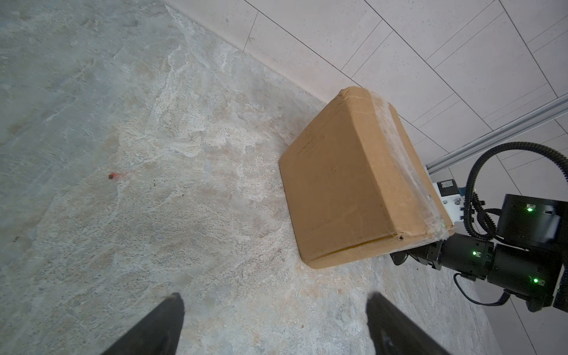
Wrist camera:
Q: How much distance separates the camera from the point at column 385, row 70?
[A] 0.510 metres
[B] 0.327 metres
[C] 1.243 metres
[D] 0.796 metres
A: A
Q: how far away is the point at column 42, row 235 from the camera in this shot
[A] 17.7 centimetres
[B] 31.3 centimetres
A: A
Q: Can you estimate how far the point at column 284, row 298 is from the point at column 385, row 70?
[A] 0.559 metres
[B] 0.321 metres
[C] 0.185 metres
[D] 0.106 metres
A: A
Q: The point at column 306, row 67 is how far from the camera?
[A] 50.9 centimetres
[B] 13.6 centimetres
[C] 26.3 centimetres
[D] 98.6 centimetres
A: A
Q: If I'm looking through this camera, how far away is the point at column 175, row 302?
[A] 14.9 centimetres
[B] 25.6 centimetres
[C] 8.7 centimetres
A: C
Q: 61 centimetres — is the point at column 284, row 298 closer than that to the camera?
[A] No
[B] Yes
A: B
